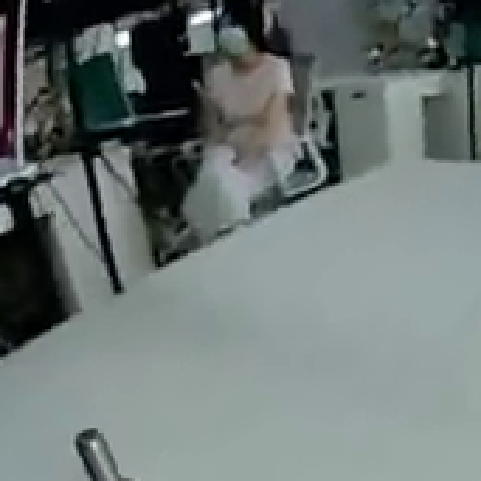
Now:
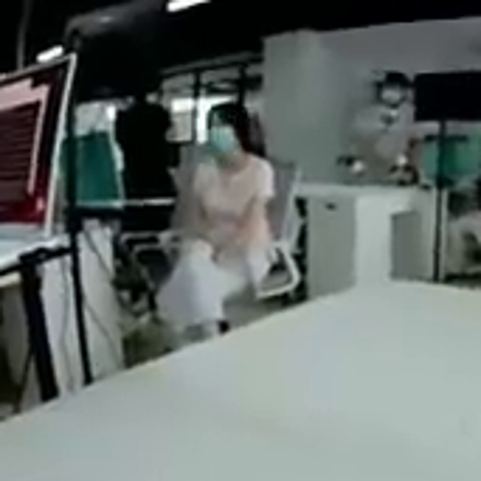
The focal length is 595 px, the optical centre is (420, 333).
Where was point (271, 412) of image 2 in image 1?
[262, 317]
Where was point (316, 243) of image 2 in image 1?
[346, 134]
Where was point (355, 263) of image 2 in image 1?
[390, 149]
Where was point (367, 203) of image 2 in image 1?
[396, 89]
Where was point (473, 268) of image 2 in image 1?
out of view
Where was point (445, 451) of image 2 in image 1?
[446, 346]
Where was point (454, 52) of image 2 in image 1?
out of view
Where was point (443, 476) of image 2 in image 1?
[440, 376]
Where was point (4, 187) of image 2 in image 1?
out of view
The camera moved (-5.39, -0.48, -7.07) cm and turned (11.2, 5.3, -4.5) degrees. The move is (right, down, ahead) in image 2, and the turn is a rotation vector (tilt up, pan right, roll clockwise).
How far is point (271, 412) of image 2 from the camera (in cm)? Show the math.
In image 1: (262, 317)
Lens distortion: small
Corrected for the turn = (262, 317) rotated by (-11.2, -5.3, 4.5) degrees = (196, 420)
Shift in x = 196 - 271 = -75 px
Pixels from centre = 196 - 420 = -224 px
Depth = (focal length × move right - pixels from centre × move ahead) / shift = (595 × (-5.39) - (-224) × (-7.07)) / (-75) = (-3207.05 - 1583.68) / (-75) = -4790.73 / (-75) = 63.9 cm
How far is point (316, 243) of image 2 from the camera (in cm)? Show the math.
In image 1: (346, 134)
Lens distortion: too large to triangulate
Depth ≈ 384.0 cm
